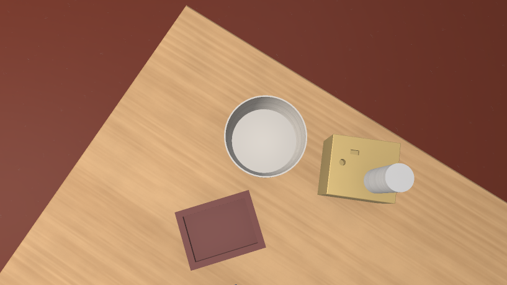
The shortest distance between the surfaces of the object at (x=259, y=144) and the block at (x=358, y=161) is 26 mm.
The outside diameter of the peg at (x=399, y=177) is 27 mm.
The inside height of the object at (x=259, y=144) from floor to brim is 37 mm.
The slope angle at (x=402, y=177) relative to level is 0°.
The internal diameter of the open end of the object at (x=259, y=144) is 91 mm.
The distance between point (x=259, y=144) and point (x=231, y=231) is 110 mm.
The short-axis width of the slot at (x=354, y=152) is 5 mm.
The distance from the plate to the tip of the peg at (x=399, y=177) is 67 mm.
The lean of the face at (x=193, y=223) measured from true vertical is 90°.
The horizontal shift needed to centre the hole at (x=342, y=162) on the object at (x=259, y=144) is 88 mm.
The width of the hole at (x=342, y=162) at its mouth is 7 mm.
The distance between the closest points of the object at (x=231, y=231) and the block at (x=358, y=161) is 78 mm.
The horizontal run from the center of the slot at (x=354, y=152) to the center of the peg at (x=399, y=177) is 38 mm.
